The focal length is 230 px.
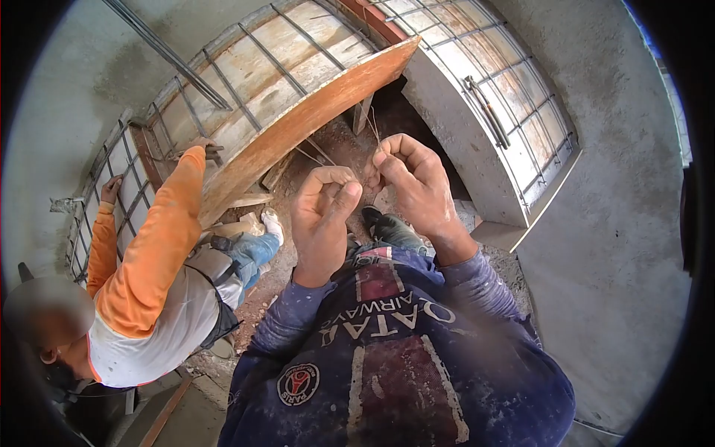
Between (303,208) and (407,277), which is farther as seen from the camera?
(407,277)

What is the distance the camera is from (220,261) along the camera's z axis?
631mm

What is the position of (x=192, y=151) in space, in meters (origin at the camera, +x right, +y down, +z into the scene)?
(-0.375, -0.162, 0.436)

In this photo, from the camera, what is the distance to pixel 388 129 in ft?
4.345

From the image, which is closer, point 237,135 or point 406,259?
point 406,259

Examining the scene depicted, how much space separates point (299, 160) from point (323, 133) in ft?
0.746

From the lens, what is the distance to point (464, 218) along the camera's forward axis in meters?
1.403

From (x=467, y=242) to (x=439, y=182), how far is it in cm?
8.7

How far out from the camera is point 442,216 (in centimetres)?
24.0

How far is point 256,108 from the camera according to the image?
0.565 meters

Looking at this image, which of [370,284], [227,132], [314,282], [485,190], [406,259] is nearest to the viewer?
[314,282]

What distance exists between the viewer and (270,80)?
55.8 cm

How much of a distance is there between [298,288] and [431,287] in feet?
0.753

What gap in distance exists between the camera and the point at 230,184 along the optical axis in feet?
1.702

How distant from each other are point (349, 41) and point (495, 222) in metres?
0.764

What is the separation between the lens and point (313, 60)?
557 millimetres

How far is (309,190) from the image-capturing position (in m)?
0.263

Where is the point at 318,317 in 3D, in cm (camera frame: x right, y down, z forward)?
(-4.9, 15.6, 33.6)

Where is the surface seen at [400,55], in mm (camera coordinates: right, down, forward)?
(126, -408, 453)

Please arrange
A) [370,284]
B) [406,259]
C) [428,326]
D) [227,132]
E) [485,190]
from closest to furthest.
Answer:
1. [428,326]
2. [370,284]
3. [406,259]
4. [227,132]
5. [485,190]

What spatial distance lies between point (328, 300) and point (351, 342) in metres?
0.146

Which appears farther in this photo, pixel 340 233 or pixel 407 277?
pixel 407 277

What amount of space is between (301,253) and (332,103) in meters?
0.422
